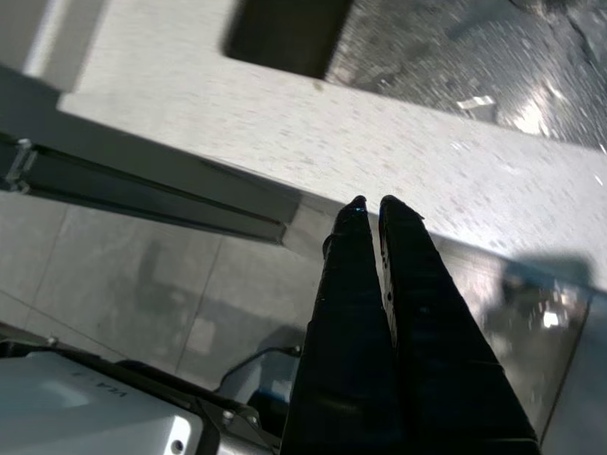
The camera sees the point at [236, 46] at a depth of 49.9 cm.
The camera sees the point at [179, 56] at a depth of 50.8 cm.
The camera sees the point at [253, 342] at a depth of 152.4 cm.
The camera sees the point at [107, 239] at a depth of 179.7 cm.
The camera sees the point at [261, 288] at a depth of 152.7 cm.
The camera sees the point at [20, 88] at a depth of 58.6 cm.
